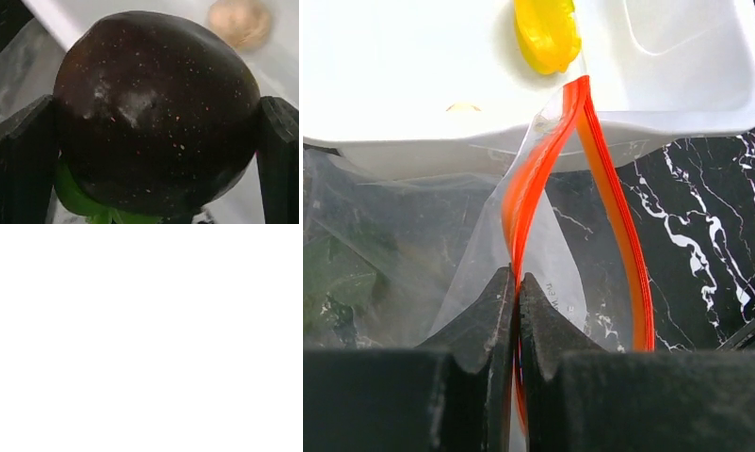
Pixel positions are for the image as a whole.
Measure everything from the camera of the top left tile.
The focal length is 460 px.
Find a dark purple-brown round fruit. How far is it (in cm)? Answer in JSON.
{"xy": [155, 105], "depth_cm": 11.6}
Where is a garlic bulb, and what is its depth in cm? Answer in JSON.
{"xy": [240, 18], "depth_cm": 33.2}
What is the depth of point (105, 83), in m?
0.119
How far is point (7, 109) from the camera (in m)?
0.509
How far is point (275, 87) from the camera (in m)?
0.362
